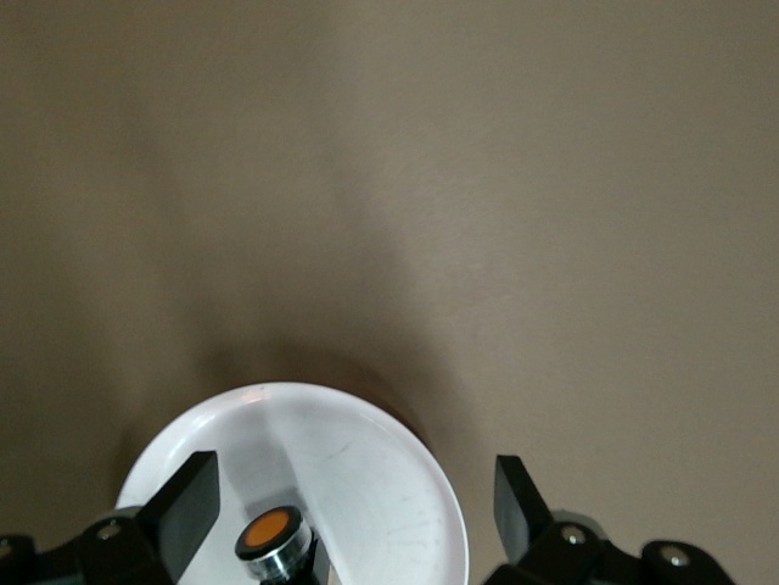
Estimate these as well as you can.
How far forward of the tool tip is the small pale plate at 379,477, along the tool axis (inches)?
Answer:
3.3 in.
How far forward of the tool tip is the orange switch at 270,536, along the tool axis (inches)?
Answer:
2.1 in.
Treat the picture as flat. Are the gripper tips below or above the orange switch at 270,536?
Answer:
Above.
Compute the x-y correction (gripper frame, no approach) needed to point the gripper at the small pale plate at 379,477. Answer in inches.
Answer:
Right by 0.2 in; down by 1.9 in.
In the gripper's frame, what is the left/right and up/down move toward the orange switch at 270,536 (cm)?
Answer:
Left by 4.7 cm; down by 6.2 cm.
